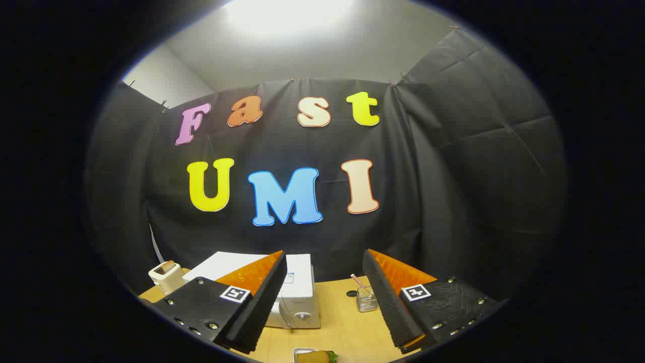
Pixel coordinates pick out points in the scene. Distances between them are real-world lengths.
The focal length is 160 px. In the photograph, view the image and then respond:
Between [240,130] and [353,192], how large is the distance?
70.9 cm

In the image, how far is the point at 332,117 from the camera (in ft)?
2.675

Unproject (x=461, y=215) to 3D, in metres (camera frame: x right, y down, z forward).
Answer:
(0.585, 0.136, 0.537)

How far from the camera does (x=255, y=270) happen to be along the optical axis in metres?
0.104

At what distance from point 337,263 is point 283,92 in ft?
3.716

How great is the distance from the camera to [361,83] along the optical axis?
0.866 m

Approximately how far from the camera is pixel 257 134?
2.501ft

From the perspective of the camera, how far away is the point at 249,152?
2.460 ft

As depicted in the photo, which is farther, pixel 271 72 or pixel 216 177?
pixel 271 72

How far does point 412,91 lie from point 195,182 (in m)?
1.382

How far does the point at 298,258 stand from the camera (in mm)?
546

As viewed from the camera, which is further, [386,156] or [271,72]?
[271,72]

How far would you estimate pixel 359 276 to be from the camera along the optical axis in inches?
29.73

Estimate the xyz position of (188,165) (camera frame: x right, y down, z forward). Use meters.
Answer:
(-0.810, -0.155, 0.703)

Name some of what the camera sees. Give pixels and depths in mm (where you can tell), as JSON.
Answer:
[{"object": "wooden table", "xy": [342, 322]}, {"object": "food", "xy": [315, 356]}, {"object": "white toaster", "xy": [167, 275]}, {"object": "small glass jar", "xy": [367, 298]}, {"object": "white microwave", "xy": [298, 297], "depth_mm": 304}]

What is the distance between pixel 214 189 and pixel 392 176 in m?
0.920

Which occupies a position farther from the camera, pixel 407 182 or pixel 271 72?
pixel 271 72

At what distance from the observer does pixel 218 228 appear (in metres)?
0.700
